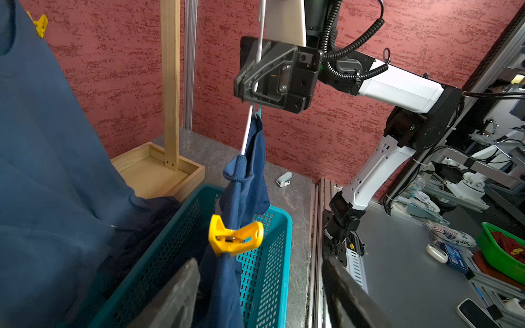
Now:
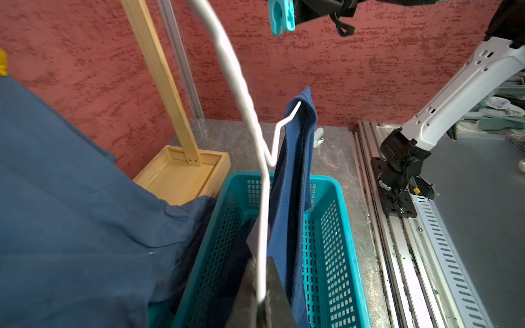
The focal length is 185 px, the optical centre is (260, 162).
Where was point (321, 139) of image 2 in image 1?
[288, 182]
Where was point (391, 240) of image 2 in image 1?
[322, 282]
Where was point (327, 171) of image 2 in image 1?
[286, 209]
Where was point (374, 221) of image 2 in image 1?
[313, 262]
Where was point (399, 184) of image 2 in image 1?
[339, 236]
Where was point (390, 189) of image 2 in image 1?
[331, 238]
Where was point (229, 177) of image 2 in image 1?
[199, 187]
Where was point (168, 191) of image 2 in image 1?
[137, 182]
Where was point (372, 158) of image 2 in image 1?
[324, 210]
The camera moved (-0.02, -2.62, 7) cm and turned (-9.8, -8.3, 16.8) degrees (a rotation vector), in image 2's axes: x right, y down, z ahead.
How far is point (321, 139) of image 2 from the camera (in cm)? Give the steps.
In image 1: (288, 182)
Lens distortion: small
With the camera's turn undone = (288, 182) rotated by (9.8, 8.3, -16.8) degrees = (316, 138)
Shift in x = 316 - 321 = -5 px, too small to triangulate
Depth by eye ~ 68.4 cm
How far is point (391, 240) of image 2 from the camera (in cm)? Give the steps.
In image 1: (322, 282)
Lens distortion: small, but non-square pixels can throw off triangulation
Depth by eye ~ 41.6 cm
